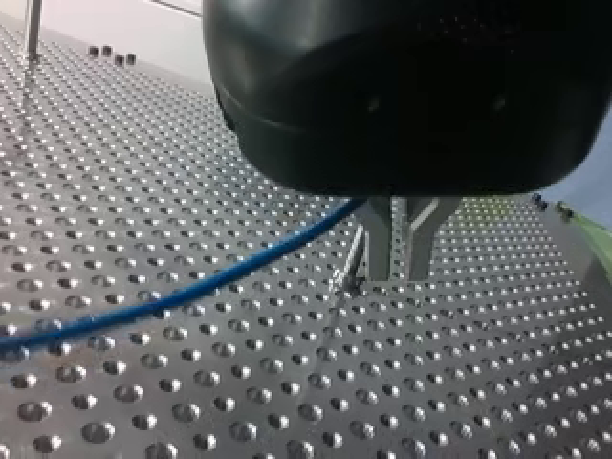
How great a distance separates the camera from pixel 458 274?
0.38 metres

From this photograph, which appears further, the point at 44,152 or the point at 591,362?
the point at 44,152

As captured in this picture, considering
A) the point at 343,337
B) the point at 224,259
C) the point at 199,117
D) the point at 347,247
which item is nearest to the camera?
the point at 343,337

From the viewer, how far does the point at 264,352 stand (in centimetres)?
23.9

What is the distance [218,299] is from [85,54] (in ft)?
1.60

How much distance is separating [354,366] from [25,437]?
12.6 cm

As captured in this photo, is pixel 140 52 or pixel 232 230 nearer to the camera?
pixel 232 230

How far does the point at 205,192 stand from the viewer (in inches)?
15.25

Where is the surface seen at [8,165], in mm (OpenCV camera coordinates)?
(-163, -35, 337)

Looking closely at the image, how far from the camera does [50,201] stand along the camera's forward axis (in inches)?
12.24

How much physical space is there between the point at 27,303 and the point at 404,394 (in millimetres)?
152

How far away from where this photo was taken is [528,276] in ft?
1.37

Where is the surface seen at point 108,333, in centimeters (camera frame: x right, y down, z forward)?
(-7.4, 3.9, 22.4)

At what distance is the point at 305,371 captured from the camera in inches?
9.23

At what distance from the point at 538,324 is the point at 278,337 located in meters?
0.18

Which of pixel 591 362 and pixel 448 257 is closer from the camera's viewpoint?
pixel 591 362

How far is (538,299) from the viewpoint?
38.2cm

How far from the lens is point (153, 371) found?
0.21 meters

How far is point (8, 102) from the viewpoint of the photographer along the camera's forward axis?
43.4cm

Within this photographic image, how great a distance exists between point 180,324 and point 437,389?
11.3 cm

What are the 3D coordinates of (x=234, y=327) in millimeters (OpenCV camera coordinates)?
(-31, 43, 255)

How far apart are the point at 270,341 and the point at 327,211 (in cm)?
18.2

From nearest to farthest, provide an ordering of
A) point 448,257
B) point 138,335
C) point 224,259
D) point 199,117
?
1. point 138,335
2. point 224,259
3. point 448,257
4. point 199,117
